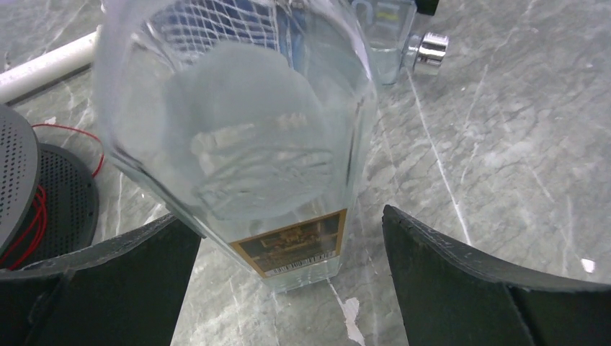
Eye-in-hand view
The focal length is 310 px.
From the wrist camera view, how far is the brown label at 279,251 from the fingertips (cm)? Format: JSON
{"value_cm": 2.2}
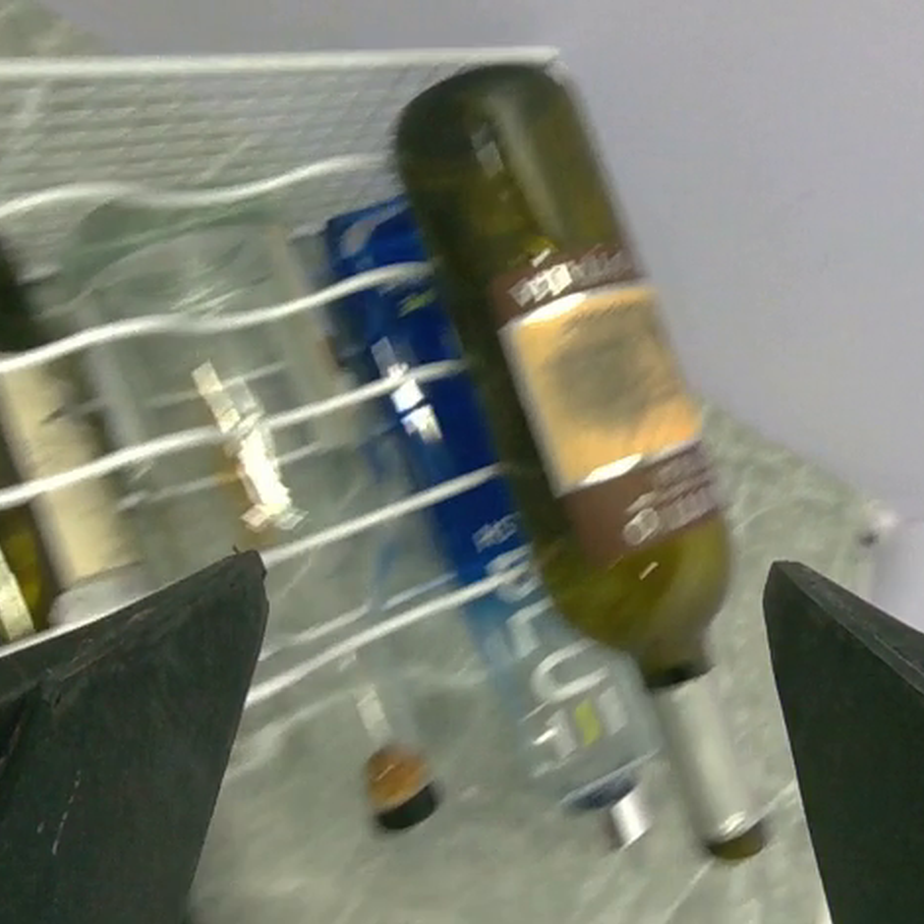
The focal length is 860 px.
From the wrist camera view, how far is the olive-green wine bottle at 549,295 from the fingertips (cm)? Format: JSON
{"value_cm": 15.1}
